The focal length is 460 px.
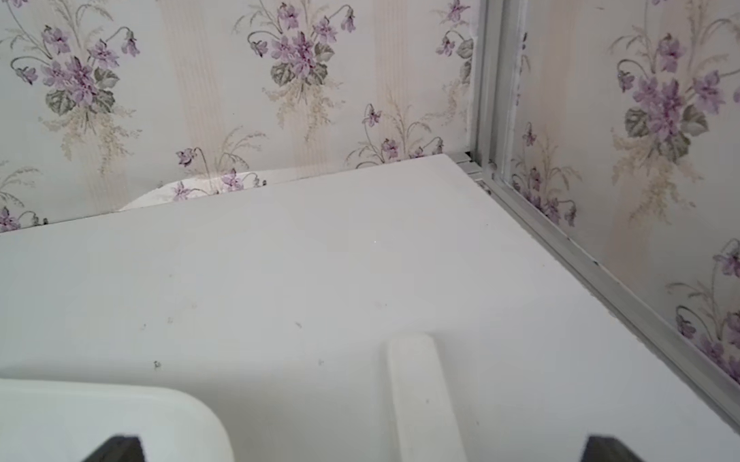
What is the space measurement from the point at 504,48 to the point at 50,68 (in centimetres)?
48.1

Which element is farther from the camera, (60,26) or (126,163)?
(126,163)

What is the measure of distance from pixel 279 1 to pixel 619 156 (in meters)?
0.354

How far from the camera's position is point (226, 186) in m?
0.526

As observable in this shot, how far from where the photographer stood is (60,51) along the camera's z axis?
1.390 ft

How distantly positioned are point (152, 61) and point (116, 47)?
0.113 feet

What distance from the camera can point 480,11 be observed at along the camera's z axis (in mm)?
527

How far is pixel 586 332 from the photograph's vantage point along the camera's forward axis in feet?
1.001

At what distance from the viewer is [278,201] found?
18.21 inches

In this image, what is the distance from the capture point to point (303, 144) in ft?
1.768

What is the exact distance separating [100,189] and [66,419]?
353 mm

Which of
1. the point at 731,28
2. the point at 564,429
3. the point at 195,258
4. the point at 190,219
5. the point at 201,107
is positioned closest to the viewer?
the point at 564,429

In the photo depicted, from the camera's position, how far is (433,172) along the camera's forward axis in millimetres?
499

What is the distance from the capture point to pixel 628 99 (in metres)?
0.386

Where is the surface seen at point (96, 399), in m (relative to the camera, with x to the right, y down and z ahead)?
(-0.121, 0.068, 0.199)

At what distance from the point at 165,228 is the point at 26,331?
0.138 m

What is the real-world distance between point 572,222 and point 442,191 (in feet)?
0.462

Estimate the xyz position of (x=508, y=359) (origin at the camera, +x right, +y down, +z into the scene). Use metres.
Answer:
(0.083, 0.071, 0.287)

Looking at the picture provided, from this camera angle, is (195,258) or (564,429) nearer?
(564,429)

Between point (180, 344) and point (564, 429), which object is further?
point (180, 344)

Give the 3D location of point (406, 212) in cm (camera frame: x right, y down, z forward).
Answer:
(3.3, -1.7, 43.2)

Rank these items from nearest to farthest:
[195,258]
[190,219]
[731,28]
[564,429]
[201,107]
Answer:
[564,429], [731,28], [195,258], [190,219], [201,107]

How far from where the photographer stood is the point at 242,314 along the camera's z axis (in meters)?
0.322
